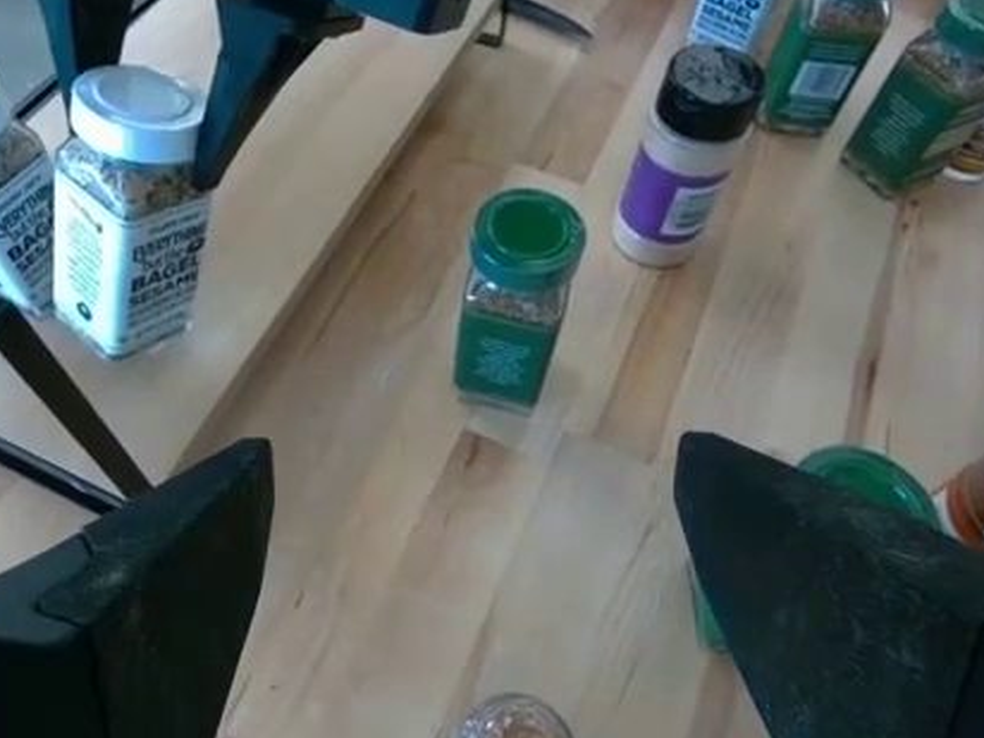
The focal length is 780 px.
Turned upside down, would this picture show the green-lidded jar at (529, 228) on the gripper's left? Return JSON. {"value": "yes"}
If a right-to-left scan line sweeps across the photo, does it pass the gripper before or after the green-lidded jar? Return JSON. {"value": "after"}
